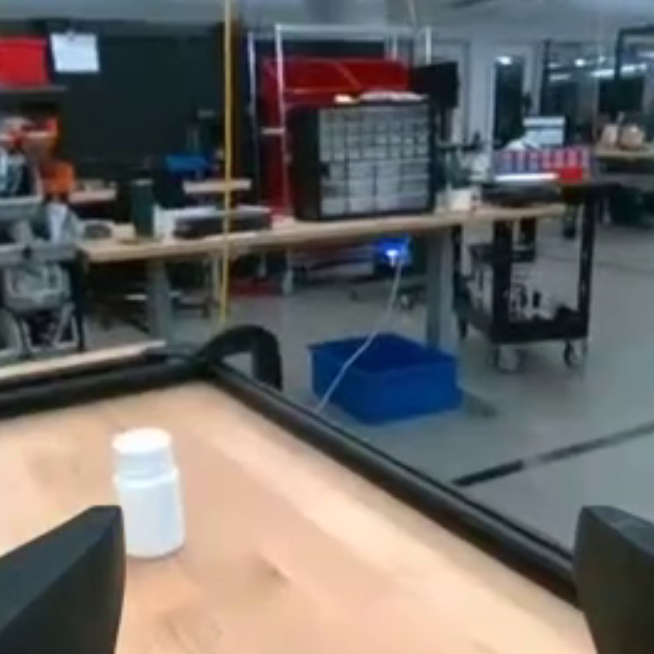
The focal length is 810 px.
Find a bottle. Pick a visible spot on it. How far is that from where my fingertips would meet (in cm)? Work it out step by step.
Where the fingertips would meet: at (346, 537), depth ~ 10.9 cm
Bottle: at (147, 462), depth ~ 46.6 cm
Forward = object depth - fingertip depth = 46.6 - 10.9 = 35.7 cm
Right of the fingertips ~ -8.1 cm
Down from the fingertips ~ 1.7 cm
Straight-line distance = sqrt(forward**2 + right**2 + down**2) = sqrt(35.7**2 + (-8.1)**2 + 1.7**2) = 36.6 cm
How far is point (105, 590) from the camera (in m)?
0.10
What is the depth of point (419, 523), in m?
0.51
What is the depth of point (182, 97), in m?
4.63
